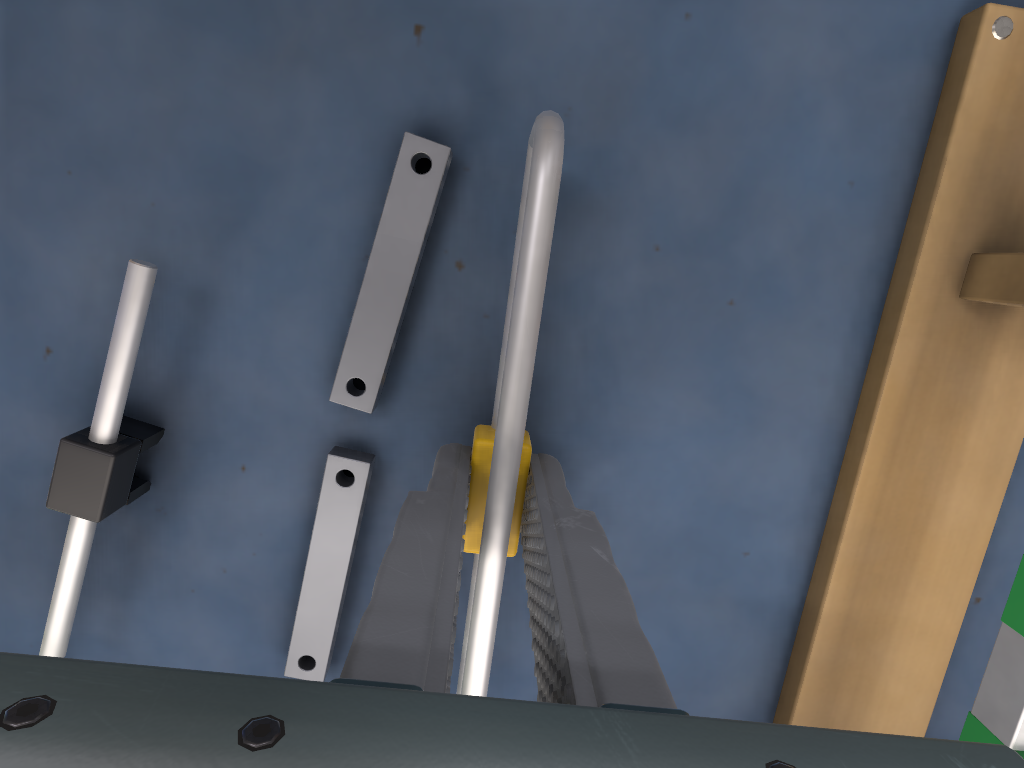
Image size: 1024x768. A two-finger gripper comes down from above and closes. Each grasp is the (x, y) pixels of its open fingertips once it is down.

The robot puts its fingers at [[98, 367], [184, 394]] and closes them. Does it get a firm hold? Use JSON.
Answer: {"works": true}

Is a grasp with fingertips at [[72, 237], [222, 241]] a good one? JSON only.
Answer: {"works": false, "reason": "off_balance"}

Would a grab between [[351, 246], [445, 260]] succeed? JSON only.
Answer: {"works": true}

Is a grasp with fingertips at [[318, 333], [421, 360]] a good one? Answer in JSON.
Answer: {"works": true}

